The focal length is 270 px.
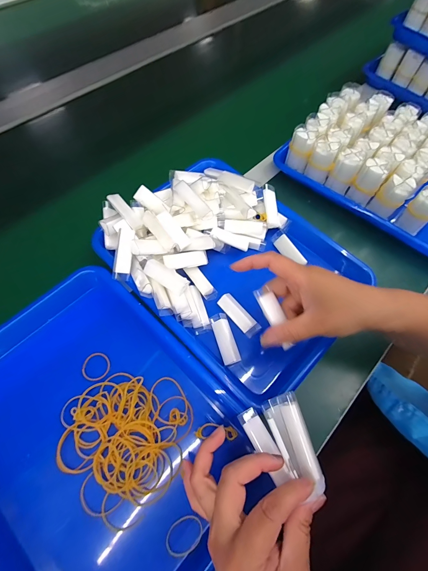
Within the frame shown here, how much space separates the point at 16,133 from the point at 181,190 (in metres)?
2.227

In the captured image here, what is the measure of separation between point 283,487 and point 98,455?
7.50 inches

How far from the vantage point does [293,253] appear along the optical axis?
1.252 ft

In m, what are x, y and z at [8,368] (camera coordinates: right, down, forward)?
(-0.267, 0.109, 0.351)

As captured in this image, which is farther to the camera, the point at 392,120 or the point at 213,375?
the point at 392,120

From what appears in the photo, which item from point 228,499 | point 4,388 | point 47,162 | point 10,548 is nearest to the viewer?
point 228,499

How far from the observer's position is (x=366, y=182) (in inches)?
15.20

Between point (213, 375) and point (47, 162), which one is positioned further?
point (47, 162)

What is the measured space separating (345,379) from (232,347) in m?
0.162

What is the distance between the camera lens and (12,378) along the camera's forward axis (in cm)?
35.0

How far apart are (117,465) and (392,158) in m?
0.524

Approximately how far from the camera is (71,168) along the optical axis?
215.3 cm

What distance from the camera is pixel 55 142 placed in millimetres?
2130

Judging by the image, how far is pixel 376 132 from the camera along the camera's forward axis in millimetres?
404

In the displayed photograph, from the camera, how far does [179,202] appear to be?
0.360 meters

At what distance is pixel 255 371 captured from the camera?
324 millimetres

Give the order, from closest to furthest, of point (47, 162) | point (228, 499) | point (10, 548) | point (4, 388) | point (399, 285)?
point (228, 499) → point (10, 548) → point (4, 388) → point (399, 285) → point (47, 162)

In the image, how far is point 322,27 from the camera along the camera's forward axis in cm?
131.2

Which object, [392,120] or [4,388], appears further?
[392,120]

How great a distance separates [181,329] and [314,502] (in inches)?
7.90

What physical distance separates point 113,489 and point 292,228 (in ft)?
1.268

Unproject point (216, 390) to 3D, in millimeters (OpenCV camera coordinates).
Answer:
(4, 116, 291)

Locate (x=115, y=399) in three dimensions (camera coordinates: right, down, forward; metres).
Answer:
(-0.112, 0.131, 0.304)
